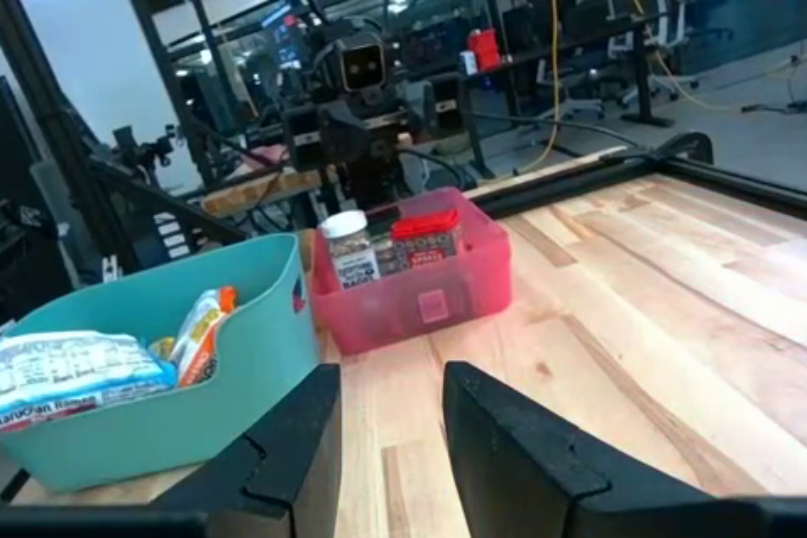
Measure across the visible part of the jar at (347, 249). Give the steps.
Actual span ~ 4.1 cm
Opposite edges: (331, 255), (371, 242)
Apparent span = sqrt((371 - 331)**2 + (255 - 242)**2) = 42 px
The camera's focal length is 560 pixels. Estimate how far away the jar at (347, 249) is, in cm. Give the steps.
Distance from the camera = focal length * actual span / apparent span = 560 * 4.1 / 42 = 54.7 cm
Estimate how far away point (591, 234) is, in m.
0.607
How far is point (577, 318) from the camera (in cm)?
45.9
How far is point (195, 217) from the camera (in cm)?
74.1
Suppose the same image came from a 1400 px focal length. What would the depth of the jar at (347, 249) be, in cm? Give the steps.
Distance from the camera = focal length * actual span / apparent span = 1400 * 4.1 / 42 = 136.7 cm
